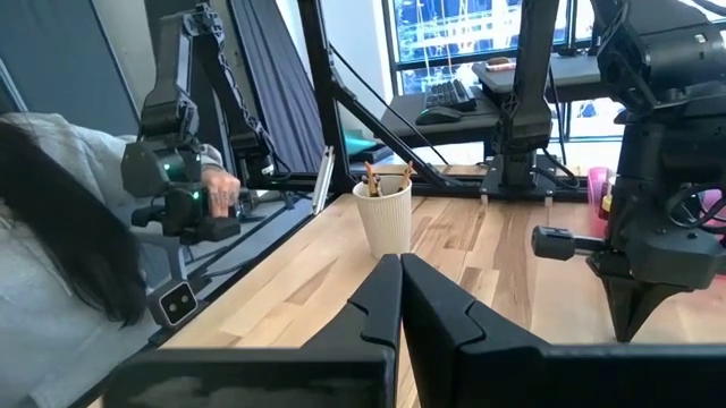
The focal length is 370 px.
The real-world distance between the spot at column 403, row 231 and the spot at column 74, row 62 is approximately 181 cm.
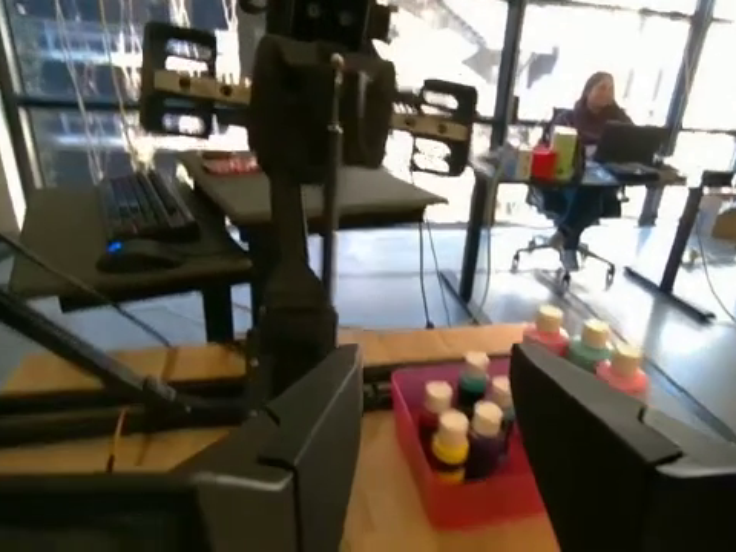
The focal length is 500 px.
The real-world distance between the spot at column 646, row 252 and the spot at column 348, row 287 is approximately 229 cm.
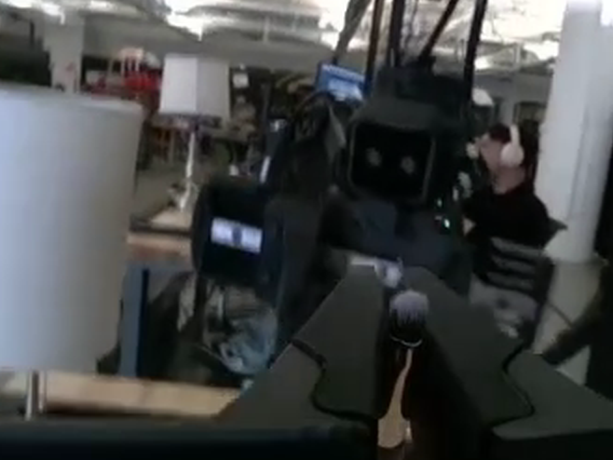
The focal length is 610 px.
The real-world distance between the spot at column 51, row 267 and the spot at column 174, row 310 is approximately 203 cm.
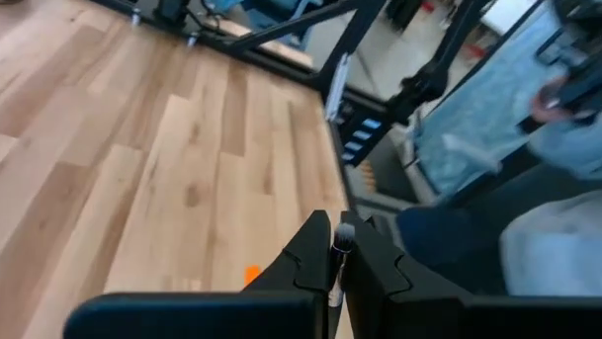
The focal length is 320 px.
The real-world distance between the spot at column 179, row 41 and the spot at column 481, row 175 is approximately 196 cm.
